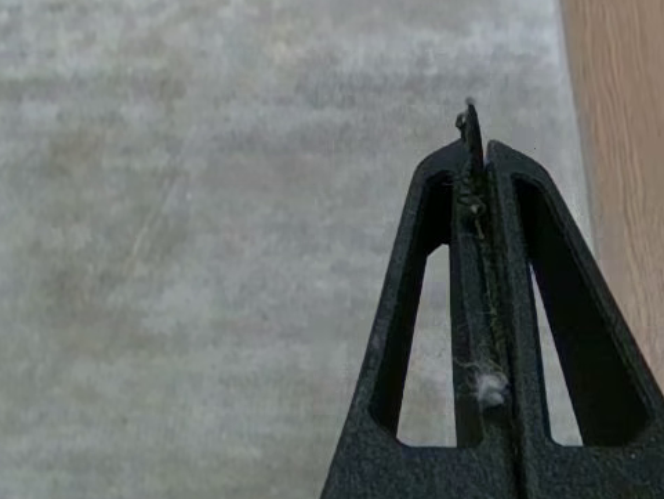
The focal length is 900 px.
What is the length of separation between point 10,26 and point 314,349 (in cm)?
59.3

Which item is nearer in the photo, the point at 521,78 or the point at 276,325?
the point at 276,325

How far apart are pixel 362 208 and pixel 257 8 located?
342 mm

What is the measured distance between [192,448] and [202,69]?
0.47m

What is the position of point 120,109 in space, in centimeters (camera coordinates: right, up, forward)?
(-24.0, 15.9, 103.4)

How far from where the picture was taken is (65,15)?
3.700 ft

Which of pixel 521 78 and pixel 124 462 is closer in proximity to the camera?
pixel 124 462

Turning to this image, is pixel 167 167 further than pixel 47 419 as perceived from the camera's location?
Yes

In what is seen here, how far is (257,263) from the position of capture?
2.975 feet

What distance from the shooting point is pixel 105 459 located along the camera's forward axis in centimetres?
80.2

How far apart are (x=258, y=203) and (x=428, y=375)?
11.55 inches

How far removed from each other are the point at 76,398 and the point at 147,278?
0.14 m

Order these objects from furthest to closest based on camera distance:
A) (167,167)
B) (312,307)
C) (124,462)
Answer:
(167,167)
(312,307)
(124,462)

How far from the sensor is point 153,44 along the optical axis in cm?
109.0

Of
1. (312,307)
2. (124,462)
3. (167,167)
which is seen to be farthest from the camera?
(167,167)

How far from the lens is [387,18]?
110.0 cm

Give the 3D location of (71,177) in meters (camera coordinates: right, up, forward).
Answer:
(-0.280, 0.077, 0.980)

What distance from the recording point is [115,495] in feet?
2.57

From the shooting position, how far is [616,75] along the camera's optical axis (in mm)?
1036

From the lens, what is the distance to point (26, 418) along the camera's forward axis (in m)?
0.83

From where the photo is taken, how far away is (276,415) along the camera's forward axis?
2.672ft

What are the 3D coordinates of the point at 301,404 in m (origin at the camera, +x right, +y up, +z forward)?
(-0.026, -0.142, 0.818)

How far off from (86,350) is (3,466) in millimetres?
123
